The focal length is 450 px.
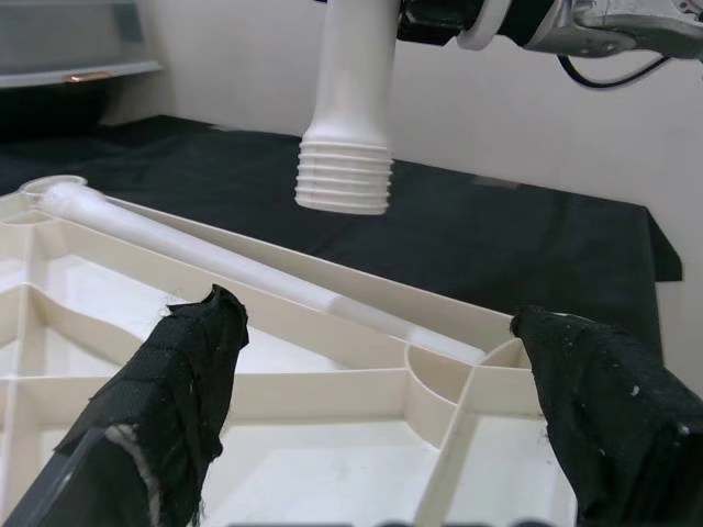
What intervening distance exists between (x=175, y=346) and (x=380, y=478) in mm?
171

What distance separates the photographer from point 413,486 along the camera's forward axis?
0.684 ft

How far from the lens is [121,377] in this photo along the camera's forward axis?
0.067 m

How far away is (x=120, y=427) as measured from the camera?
2.28 inches

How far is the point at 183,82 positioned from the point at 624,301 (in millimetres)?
804

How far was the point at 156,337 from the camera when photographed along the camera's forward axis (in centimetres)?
7.5

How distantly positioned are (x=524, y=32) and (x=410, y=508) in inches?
9.40

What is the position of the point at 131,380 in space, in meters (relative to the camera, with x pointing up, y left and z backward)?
(-0.017, 0.033, -0.065)

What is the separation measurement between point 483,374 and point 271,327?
141 millimetres

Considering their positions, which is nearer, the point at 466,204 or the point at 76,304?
the point at 76,304

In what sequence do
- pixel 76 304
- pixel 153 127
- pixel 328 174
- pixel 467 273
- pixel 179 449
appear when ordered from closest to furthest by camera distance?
pixel 179 449
pixel 328 174
pixel 76 304
pixel 467 273
pixel 153 127

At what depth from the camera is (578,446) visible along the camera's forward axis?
7.6cm

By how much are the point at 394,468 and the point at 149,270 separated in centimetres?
23.3

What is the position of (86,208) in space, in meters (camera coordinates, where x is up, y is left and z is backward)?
(0.050, 0.230, -0.374)

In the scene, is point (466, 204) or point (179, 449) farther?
point (466, 204)

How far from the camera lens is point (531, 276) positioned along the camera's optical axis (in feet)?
1.237

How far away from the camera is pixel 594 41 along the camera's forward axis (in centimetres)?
22.9

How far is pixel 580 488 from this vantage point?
0.076 meters

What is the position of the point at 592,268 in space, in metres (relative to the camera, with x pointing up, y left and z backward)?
(-0.001, -0.206, -0.391)

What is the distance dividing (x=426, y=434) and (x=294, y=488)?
71 mm

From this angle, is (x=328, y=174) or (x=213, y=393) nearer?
(x=213, y=393)

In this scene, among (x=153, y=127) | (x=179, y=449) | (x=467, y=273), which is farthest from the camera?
(x=153, y=127)

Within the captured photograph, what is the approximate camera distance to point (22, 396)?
214 millimetres
